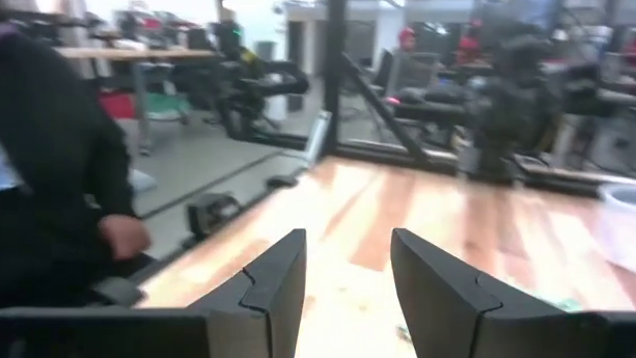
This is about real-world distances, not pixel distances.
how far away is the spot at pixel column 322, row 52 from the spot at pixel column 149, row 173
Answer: About 262.7 centimetres
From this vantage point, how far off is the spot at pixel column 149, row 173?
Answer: About 292.3 centimetres
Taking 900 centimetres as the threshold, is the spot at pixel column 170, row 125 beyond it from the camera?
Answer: No
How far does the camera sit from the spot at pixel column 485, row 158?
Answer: About 69.2 centimetres
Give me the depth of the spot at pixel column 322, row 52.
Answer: About 76.1 centimetres
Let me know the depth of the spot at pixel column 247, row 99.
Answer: About 89.3 centimetres
